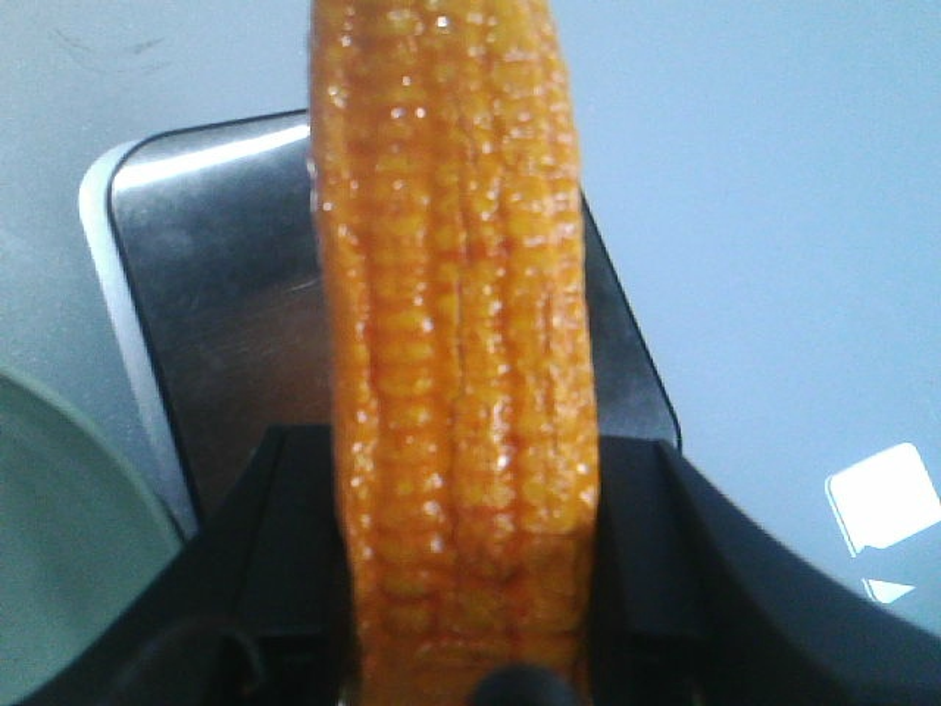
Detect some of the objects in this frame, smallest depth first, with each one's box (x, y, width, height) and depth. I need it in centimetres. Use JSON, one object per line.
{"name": "green bowl", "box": [0, 369, 181, 336], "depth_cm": 18.1}
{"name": "silver metal tray", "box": [109, 112, 570, 401], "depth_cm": 18.8}

